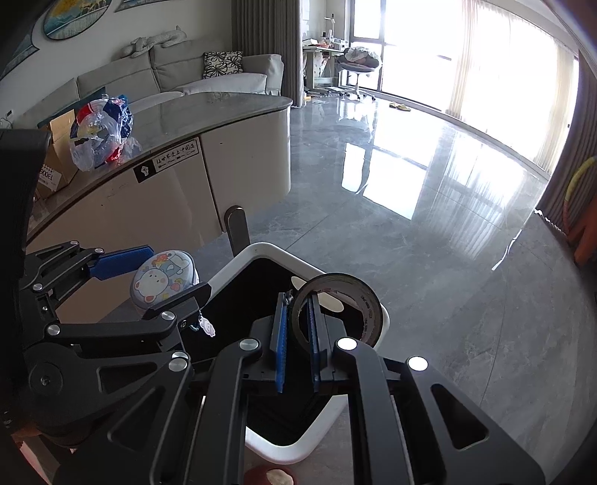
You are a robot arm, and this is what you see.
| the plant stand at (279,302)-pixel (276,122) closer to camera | Not visible. |
| pixel (275,237) distance from lens | 29 in. |
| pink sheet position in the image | Pink sheet not visible. |
